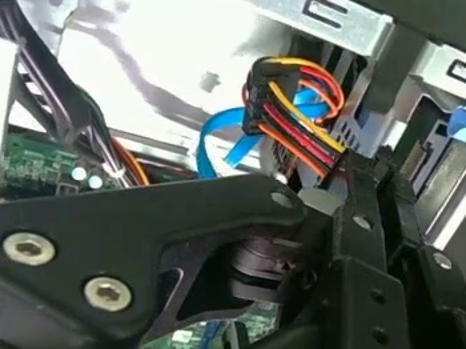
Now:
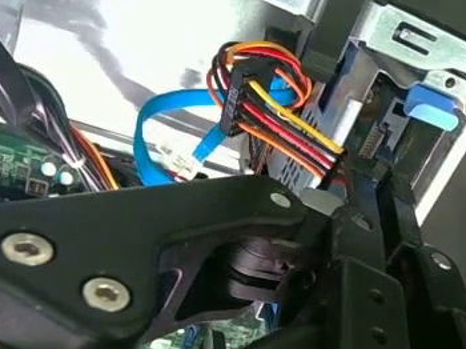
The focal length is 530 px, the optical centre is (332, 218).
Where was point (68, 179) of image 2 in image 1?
[97, 182]
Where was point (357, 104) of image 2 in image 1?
[401, 125]
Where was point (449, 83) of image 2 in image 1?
out of view
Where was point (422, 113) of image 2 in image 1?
[463, 135]
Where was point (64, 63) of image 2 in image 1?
[91, 70]
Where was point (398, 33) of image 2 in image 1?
[451, 69]
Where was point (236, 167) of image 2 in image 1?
[257, 166]
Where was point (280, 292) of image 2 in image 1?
on the gripper
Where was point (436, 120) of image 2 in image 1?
out of view
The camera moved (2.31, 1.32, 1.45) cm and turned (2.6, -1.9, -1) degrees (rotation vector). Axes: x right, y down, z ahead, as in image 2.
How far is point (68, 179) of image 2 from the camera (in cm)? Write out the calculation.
Match in image 1: (97, 182)
Lens distortion: small
With the camera's turn undone = (97, 182) rotated by (-2.6, 1.9, 1) degrees = (119, 203)
Shift in x = 119 − 68 = 51 px
Pixels from centre = 119 − 332 = -213 px
Depth = (focal length × move right − pixels from centre × move ahead) / shift = (530 × 2.31 − (-213) × 1.45) / 51 = (1224.3 − (-308.85)) / 51 = 1533.15 / 51 = 30.1 cm
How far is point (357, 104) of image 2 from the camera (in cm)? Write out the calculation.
Match in image 1: (401, 125)
Lens distortion: small
With the camera's turn undone = (401, 125) rotated by (-2.6, 1.9, 1) degrees = (420, 151)
Shift in x = 420 − 357 = 63 px
Pixels from centre = 420 − 332 = 88 px
Depth = (focal length × move right − pixels from centre × move ahead) / shift = (530 × 2.31 − 88 × 1.45) / 63 = (1224.3 − 127.6) / 63 = 1096.7 / 63 = 17.4 cm
